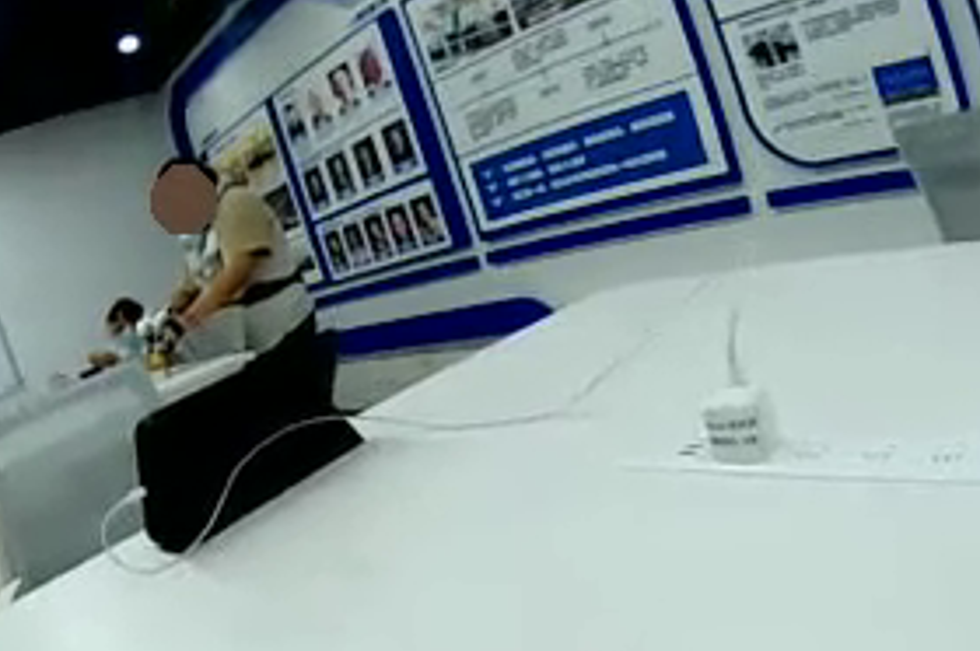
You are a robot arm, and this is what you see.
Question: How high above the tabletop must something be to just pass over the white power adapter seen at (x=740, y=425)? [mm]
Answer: 41

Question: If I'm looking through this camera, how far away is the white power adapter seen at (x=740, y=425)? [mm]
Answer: 402

